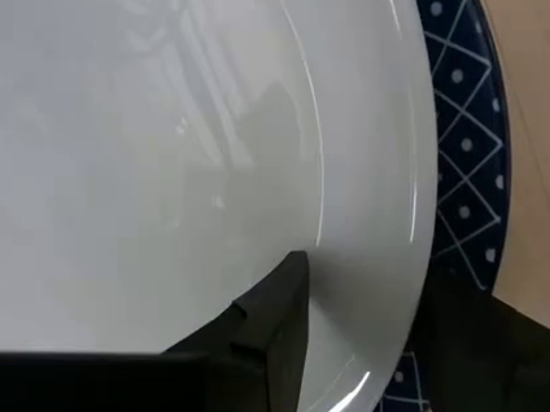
distance from camera to the blue patterned plate seen at (467,174)? Approximately 9.0 cm.
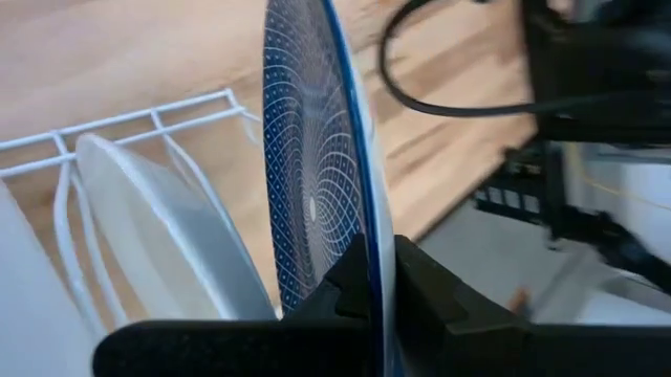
distance from camera to the surface at (375,230)? Approximately 7.8 cm.
